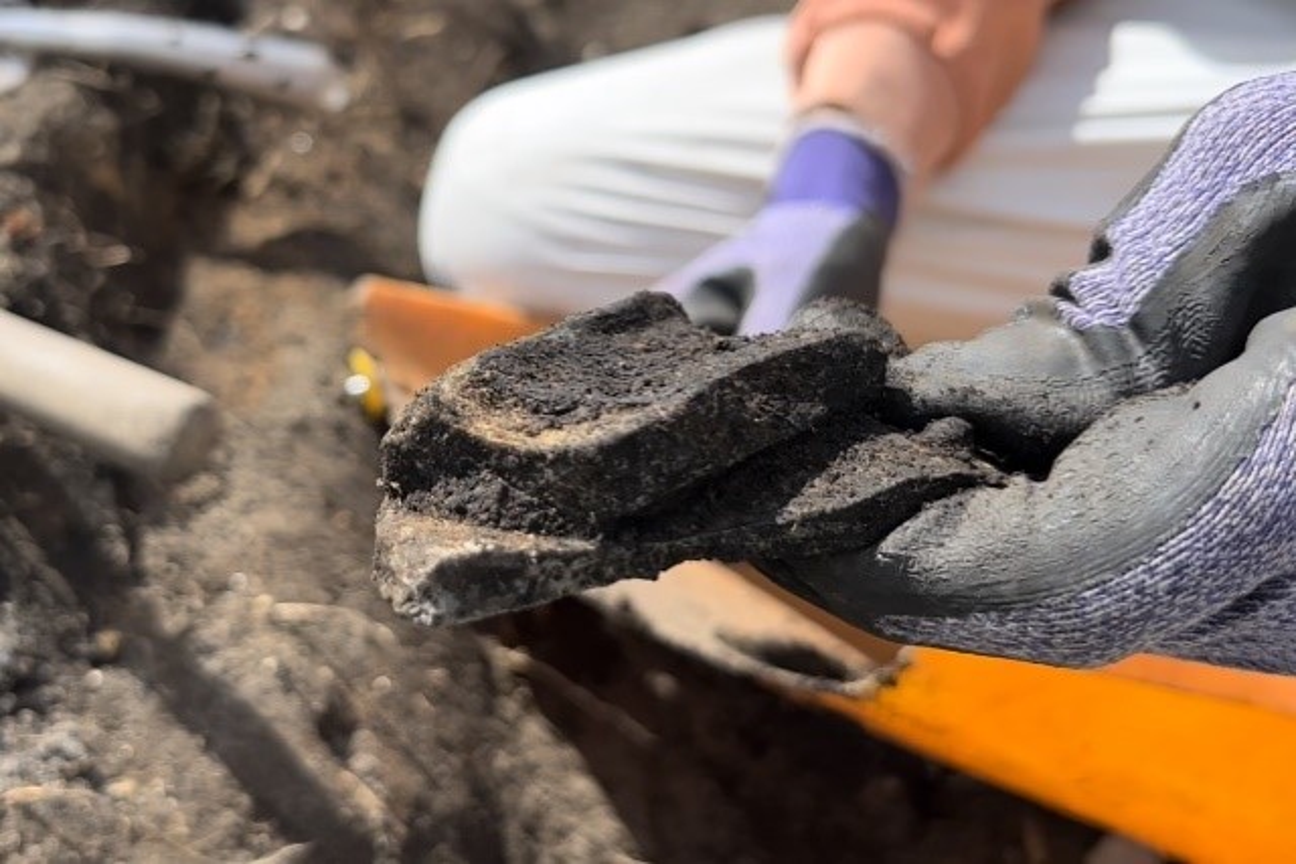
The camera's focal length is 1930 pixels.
From the viewpoint of this photo, the purple and black glove near x=798, y=237 is 845 mm away.
